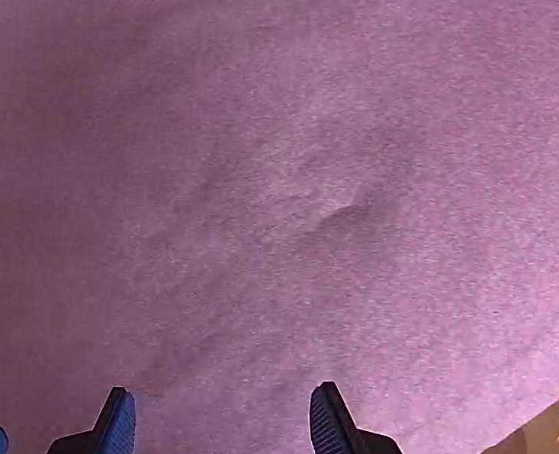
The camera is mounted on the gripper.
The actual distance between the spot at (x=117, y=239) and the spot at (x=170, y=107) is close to 8.9 centimeters.
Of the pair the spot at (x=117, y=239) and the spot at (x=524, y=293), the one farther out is the spot at (x=117, y=239).
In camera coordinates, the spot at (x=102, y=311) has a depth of 28.8 centimeters.
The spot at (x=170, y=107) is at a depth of 27.8 centimeters.
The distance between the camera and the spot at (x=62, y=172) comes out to 30.6 centimeters.
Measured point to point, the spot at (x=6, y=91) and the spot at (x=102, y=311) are 21.2 centimeters apart.
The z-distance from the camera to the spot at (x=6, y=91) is 33.6 centimeters.
